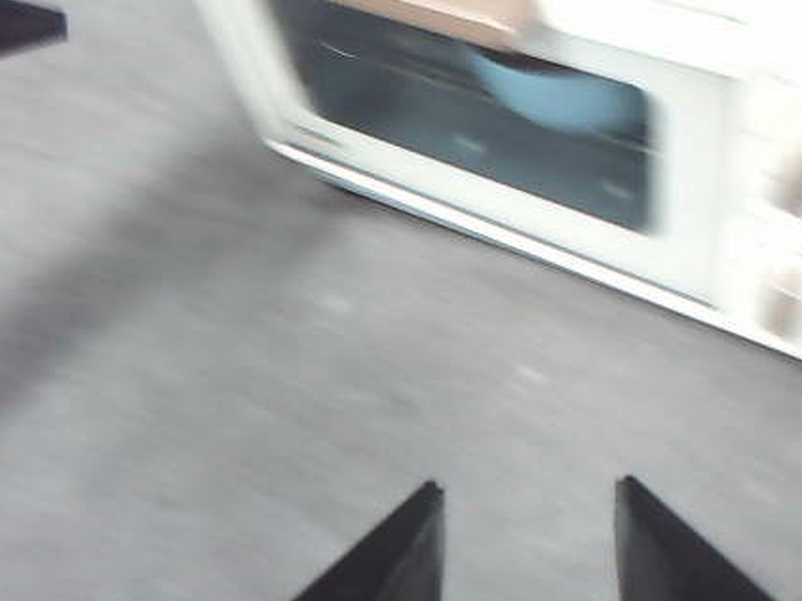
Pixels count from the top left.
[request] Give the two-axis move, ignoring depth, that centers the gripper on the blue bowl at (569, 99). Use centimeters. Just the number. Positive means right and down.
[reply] [1.9, -1.8]
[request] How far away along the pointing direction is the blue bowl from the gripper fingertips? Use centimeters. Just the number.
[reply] 28.6
